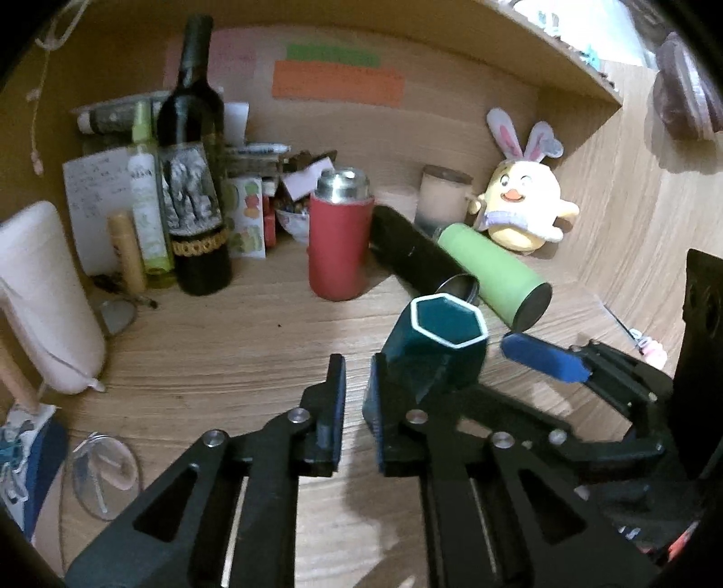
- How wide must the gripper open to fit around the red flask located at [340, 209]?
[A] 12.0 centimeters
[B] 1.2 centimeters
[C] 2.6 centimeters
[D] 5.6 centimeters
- D
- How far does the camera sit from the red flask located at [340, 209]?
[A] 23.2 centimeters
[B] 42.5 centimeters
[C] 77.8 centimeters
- A
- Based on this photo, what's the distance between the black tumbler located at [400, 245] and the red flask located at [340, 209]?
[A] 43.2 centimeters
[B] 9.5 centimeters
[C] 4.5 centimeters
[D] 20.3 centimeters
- B
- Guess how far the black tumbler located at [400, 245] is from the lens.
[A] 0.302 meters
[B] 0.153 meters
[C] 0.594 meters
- A
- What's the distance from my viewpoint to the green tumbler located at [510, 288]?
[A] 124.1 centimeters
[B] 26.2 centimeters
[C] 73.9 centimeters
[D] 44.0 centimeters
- B
